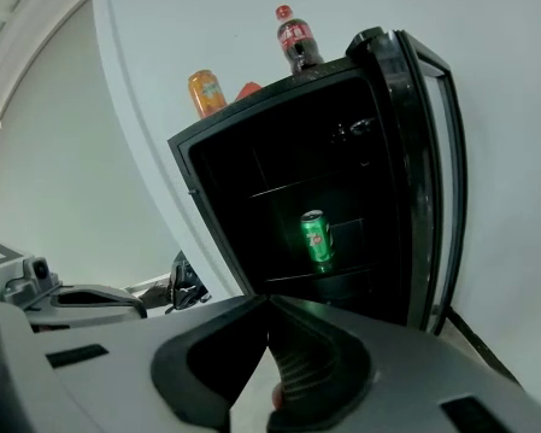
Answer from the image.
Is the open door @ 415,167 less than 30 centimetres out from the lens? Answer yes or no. yes
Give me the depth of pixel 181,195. 70.7 centimetres
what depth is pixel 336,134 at 29.5 centimetres
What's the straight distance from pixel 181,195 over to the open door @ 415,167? 75.7 centimetres
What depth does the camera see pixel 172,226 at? 75.1 centimetres
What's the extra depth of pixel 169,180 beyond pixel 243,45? 21.0 centimetres
